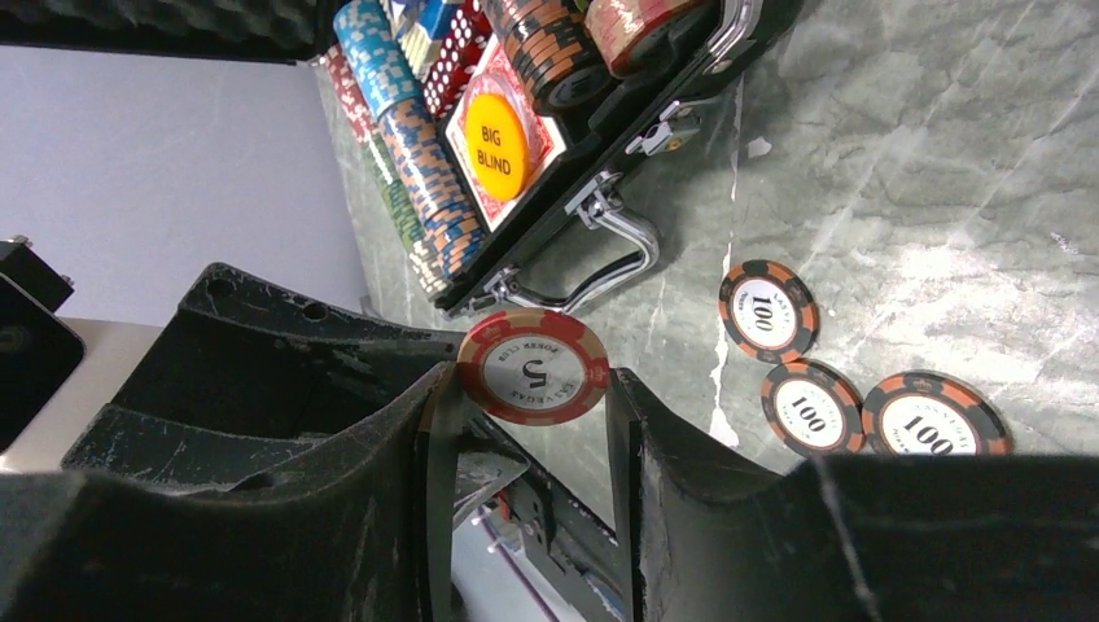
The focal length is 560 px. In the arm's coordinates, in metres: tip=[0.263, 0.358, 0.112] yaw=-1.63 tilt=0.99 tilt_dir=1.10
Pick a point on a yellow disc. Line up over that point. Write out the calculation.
Yellow disc: pixel (494, 132)
Spot straight below the gripper: (538, 378)
Error right in the picture ~ -0.125 m
Error up in the picture ~ 0.033 m
Picture right, in the arm's axes = (cos(yaw), sin(yaw)) = (cos(-1.63), sin(-1.63)) = (-0.059, -0.998)
Picture up, in the arm's axes = (-sin(yaw), cos(yaw)) = (0.998, -0.059)
Move = error right * picture right + error up * picture up = -0.125 * (-0.059, -0.998) + 0.033 * (0.998, -0.059) = (0.040, 0.123) m
Goal = tip + move = (0.263, 0.358) + (0.040, 0.123) = (0.303, 0.481) m
Length of the move = sqrt(0.040**2 + 0.123**2) = 0.129 m
Lined up before the move (within 0.02 m)? 0.129 >= 0.02, so no
